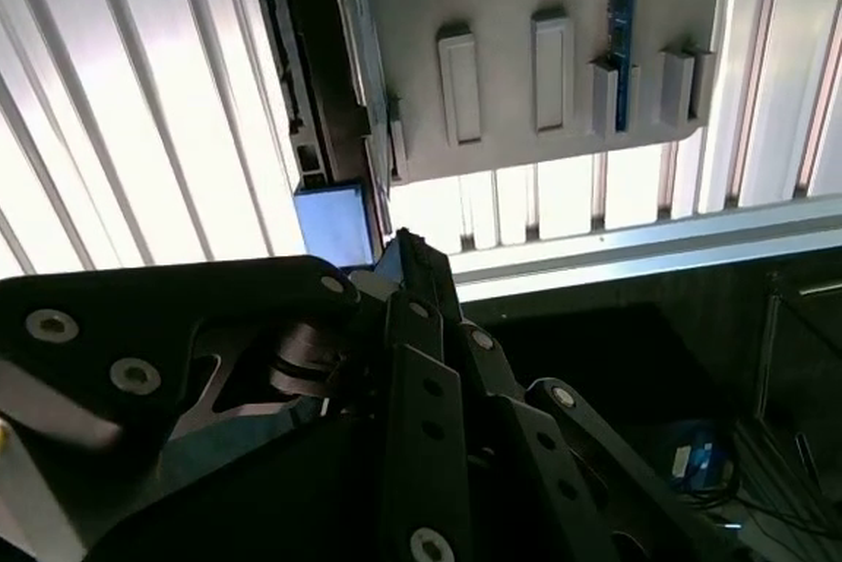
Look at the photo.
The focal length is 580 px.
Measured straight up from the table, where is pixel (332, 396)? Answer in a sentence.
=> Relative to the table, the height of pixel (332, 396) is 23.6 cm.
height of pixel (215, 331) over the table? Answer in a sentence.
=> Pixel (215, 331) is 24.3 cm above the table.
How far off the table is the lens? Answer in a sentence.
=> The lens's height over the table is 32.0 cm.
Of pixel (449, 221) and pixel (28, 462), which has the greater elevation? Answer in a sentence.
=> Of pixel (449, 221) and pixel (28, 462), pixel (28, 462) is higher.
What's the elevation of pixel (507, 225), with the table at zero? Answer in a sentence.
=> Relative to the table, the height of pixel (507, 225) is 0.0 cm.
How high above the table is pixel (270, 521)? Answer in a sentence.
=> Measured up from the table, pixel (270, 521) is at 27.7 cm.
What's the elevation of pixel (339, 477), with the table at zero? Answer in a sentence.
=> Measured up from the table, pixel (339, 477) is at 26.7 cm.
